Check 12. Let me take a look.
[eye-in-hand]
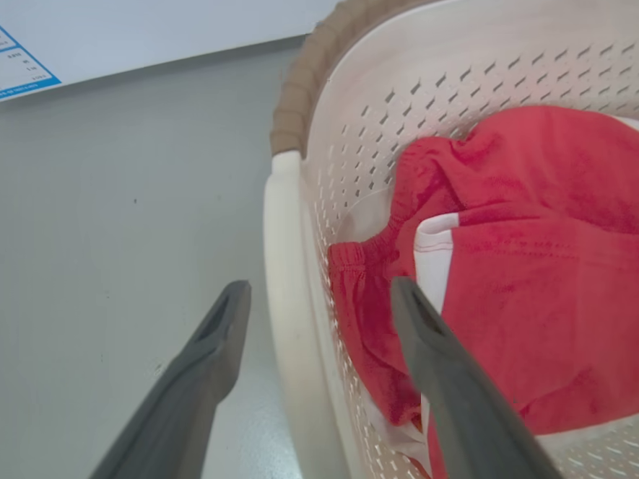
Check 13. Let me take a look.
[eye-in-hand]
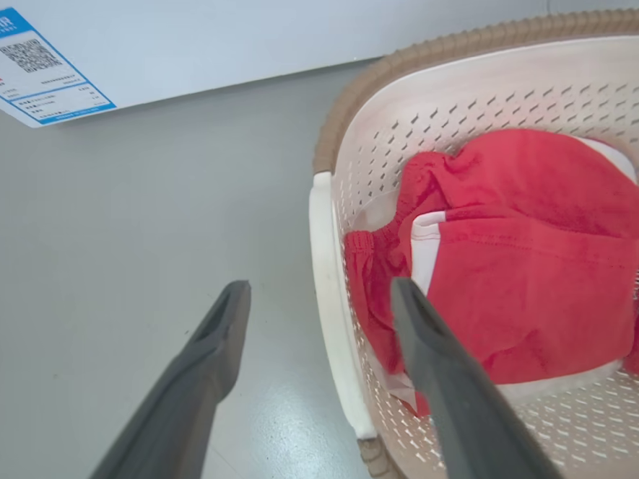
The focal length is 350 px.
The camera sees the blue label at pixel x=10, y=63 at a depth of 10.5 inches.
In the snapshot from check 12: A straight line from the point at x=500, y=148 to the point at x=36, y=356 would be 13.4 inches long.
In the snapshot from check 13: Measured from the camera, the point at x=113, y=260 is 13.2 inches away.
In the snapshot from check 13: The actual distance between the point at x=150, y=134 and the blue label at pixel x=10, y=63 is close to 4.5 inches.
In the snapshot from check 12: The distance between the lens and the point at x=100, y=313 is 10.2 inches.
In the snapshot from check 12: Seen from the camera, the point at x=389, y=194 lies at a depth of 9.3 inches.
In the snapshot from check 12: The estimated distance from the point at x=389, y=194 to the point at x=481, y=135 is 2.5 inches.
